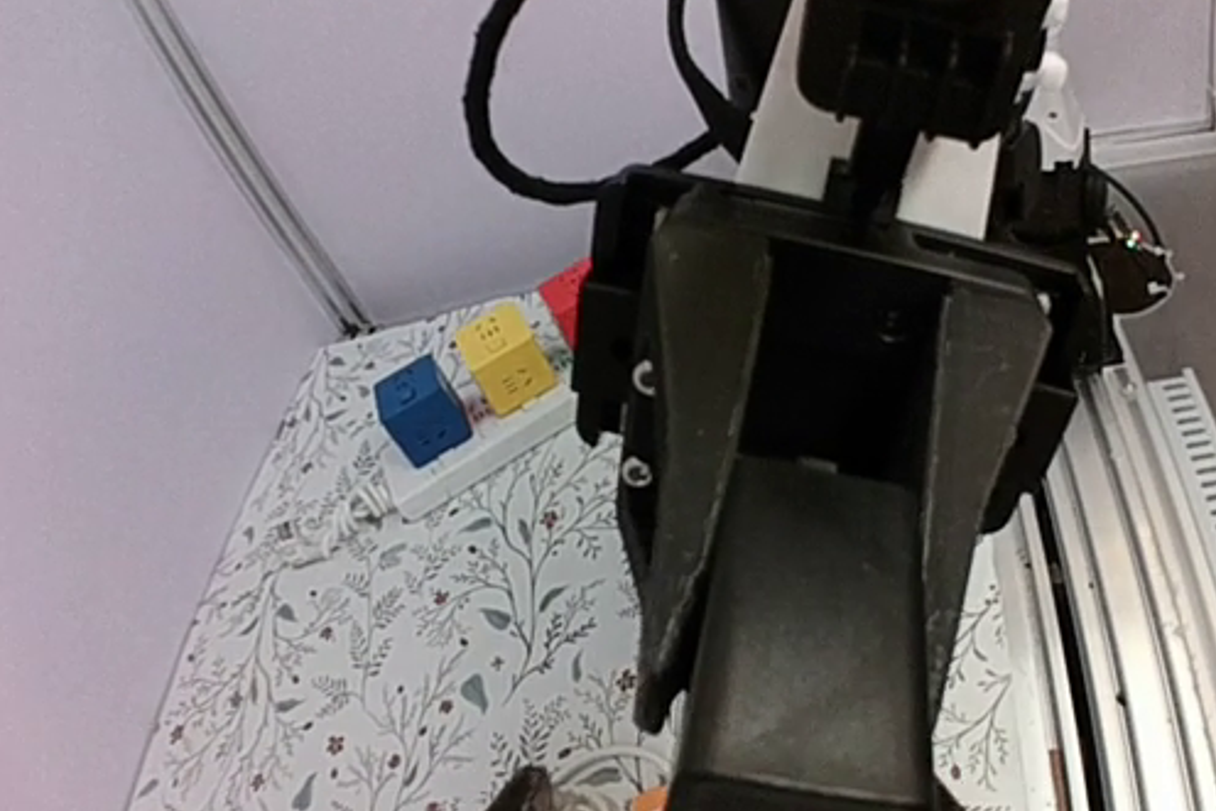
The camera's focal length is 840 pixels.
Q1. distance camera the yellow cube located at 498,346
[A] 650mm
[B] 351mm
A1. A

Q2. Measure the width of the yellow cube located at 498,346 from the image.
[A] 120mm
[B] 57mm
A2. B

